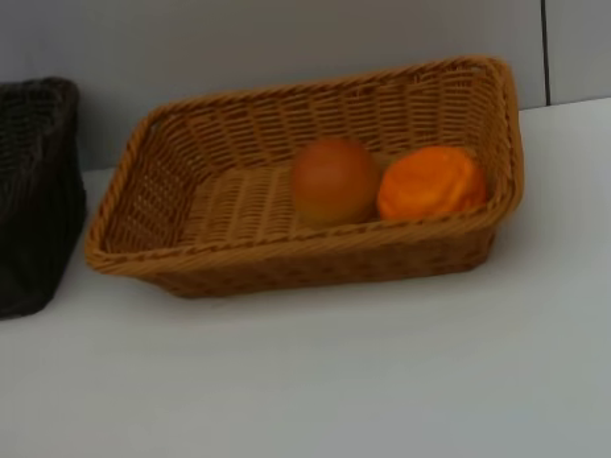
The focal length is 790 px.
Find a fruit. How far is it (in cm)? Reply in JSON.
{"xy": [438, 181], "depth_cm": 51.5}
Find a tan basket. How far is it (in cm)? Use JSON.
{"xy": [194, 221], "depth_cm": 62.4}
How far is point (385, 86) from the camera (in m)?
0.616
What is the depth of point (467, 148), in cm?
62.6
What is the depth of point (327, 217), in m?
0.562
